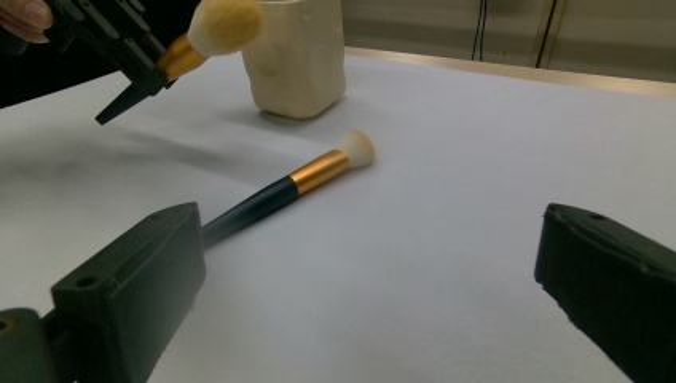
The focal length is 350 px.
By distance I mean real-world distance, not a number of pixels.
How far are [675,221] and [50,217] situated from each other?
0.414 m

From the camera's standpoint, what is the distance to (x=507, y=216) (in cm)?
21.5

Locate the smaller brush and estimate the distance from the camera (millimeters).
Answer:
(295, 182), 242 millimeters

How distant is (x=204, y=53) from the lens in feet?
0.797

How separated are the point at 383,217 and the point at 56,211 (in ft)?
0.808

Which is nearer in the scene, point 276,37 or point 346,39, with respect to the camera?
point 276,37

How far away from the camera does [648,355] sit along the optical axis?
6.2 centimetres

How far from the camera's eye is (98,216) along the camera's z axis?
25.3 centimetres

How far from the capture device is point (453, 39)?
1.389 meters

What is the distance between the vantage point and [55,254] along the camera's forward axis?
22.5cm

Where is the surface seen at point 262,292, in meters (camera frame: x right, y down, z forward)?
(-0.041, 0.055, 0.187)

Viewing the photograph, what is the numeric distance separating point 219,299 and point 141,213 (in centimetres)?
11.1

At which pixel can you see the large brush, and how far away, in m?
[209, 31], 0.218 m

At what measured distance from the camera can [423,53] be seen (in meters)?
1.491

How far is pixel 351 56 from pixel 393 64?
0.224 feet

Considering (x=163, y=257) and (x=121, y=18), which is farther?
(x=121, y=18)

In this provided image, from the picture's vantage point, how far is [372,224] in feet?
0.726

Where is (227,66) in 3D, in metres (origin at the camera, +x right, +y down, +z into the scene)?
(-0.161, -0.181, 0.503)

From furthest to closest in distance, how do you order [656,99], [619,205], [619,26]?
[619,26], [656,99], [619,205]
